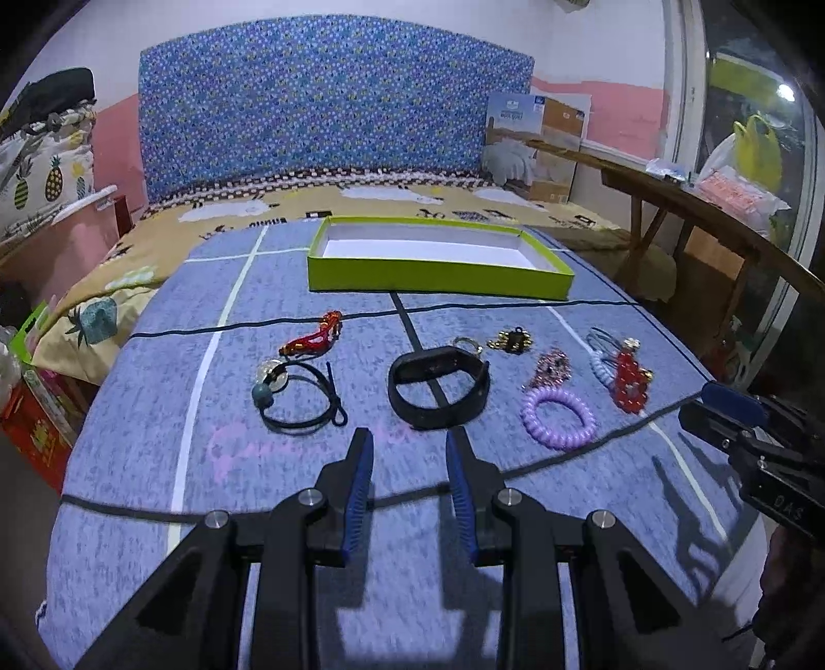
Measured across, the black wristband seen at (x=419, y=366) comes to 6.1 centimetres.
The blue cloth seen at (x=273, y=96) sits 92.8 centimetres from the camera.
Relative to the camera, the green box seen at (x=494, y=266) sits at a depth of 29.1 centimetres.
